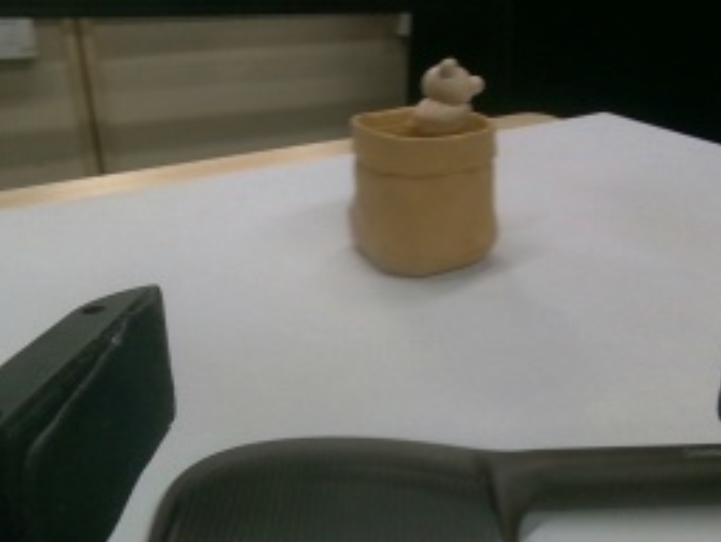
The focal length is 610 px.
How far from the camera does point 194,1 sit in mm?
1411

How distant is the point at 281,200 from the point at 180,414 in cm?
21.8

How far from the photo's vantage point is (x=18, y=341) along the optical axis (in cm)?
27.1

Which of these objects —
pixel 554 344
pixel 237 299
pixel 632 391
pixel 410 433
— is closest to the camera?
pixel 410 433

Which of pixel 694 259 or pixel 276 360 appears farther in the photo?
pixel 694 259

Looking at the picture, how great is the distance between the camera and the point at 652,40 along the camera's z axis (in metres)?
1.040

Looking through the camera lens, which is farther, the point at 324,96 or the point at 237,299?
the point at 324,96

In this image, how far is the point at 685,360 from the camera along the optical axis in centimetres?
27.2

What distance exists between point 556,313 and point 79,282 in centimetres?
24.5

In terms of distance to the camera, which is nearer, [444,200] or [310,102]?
[444,200]

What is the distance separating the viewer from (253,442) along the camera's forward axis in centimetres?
22.1

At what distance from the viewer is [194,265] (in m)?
0.338

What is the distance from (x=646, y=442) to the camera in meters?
0.226

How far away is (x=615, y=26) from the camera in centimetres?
112.7

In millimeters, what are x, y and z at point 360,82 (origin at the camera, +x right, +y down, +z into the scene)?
(1, -557, 1807)

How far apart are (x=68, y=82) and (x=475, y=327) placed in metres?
1.362

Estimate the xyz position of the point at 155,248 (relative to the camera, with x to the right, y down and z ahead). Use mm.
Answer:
(-118, -13, 354)

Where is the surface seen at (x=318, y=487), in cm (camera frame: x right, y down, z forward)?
(-1.4, 7.0, 19.8)

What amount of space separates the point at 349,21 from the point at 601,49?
775 mm

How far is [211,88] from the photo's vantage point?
1.573m

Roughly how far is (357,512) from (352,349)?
0.093 meters

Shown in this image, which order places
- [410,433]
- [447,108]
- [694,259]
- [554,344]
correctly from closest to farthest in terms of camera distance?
[410,433]
[554,344]
[447,108]
[694,259]

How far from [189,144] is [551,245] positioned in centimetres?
139.1
